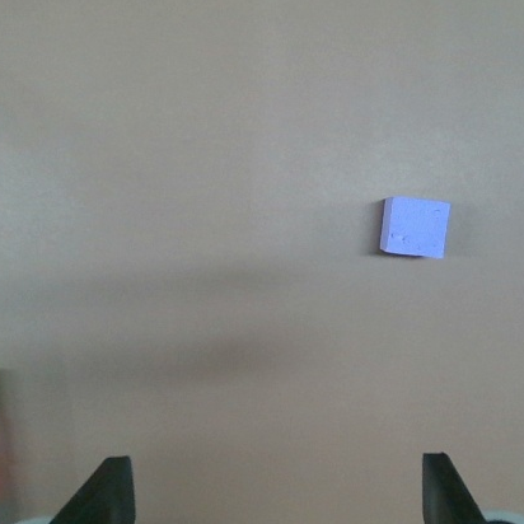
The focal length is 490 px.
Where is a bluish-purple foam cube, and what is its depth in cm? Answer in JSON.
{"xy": [415, 223], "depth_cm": 51.1}
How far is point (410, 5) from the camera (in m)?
0.541
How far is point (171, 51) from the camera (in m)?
0.549
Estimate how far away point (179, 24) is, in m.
0.545
